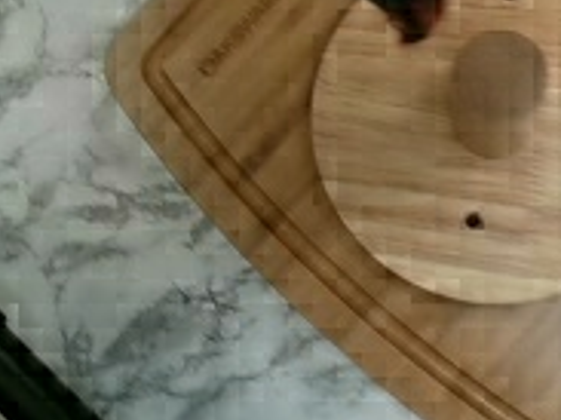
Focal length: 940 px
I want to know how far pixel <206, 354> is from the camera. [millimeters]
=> ~410 millimeters.
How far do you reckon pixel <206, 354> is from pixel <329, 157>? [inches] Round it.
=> ~4 inches.
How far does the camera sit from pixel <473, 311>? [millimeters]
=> ~376 millimeters.
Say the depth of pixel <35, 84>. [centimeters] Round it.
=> ~44 centimeters.
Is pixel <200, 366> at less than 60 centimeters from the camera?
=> Yes.
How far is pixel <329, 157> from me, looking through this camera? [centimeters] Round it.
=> ~37 centimeters.
